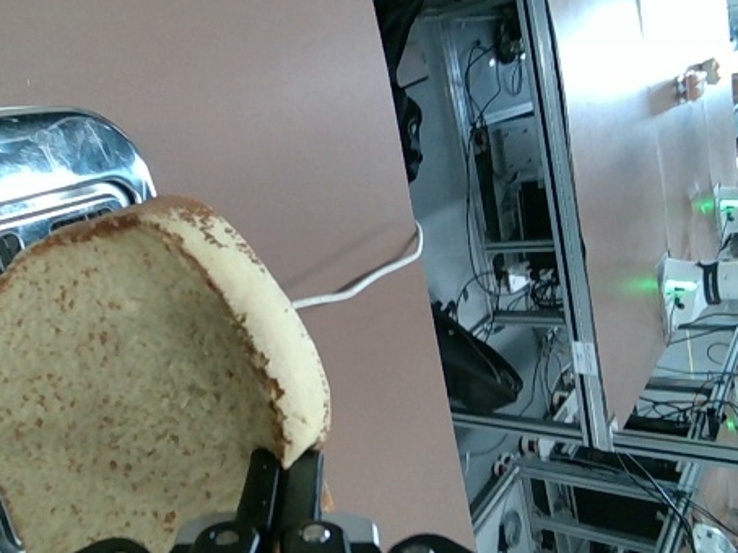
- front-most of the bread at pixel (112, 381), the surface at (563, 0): bread at pixel (112, 381)
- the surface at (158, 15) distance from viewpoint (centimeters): 55.3
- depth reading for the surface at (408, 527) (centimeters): 86.1
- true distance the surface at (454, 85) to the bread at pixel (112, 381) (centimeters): 229.4
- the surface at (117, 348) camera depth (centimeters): 16.8
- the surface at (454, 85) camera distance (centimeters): 231.1
